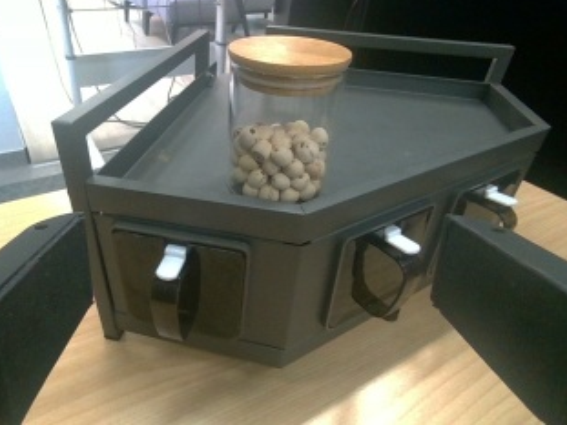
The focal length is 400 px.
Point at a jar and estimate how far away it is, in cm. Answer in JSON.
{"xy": [288, 68], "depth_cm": 18.9}
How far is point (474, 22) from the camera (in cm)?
112.2
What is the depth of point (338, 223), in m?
0.221
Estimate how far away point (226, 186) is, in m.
0.259
